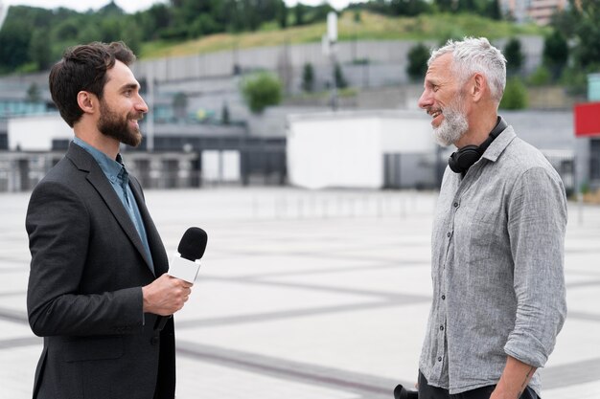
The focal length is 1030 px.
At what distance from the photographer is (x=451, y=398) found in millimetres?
3387

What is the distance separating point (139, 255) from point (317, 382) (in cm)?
495

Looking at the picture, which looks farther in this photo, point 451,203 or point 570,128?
point 570,128

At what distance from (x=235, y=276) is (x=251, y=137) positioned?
57.0 metres

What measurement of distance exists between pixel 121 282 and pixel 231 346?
6465 mm

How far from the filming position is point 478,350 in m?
3.29

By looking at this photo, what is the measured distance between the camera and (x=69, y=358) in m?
3.24

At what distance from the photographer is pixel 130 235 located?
130 inches

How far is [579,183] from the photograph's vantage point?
48062mm

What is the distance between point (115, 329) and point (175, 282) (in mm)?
269

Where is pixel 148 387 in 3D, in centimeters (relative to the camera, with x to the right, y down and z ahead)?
(-49, 61, 336)

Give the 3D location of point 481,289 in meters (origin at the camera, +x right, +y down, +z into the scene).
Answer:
(0.58, 0.29, 3.29)

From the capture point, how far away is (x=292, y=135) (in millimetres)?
60156

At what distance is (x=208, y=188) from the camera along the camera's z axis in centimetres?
5759

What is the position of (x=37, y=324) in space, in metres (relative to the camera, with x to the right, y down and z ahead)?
(-0.80, 0.38, 3.14)

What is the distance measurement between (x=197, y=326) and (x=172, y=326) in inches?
289

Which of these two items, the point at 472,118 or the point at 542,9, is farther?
the point at 542,9

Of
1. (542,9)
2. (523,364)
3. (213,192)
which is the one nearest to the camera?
(523,364)

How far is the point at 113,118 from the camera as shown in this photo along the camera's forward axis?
338cm

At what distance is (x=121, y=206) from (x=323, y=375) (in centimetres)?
525

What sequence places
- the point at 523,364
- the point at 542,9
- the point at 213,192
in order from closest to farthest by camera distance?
the point at 523,364, the point at 542,9, the point at 213,192

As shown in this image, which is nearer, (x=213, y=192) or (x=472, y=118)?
(x=472, y=118)

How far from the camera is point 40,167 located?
51.5 m
